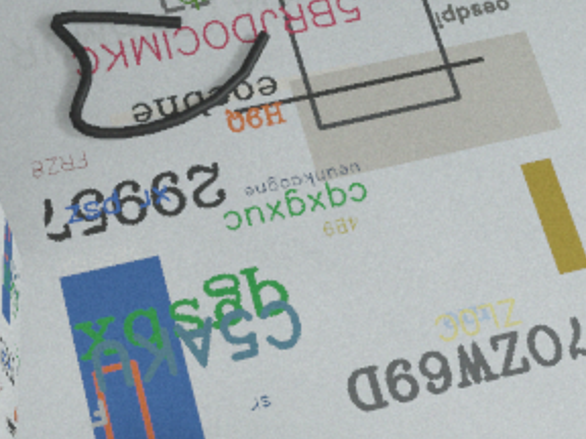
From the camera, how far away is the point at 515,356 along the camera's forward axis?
21.90 inches

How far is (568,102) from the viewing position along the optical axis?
1.988 ft

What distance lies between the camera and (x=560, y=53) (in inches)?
24.21

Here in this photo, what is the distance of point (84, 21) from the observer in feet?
1.916
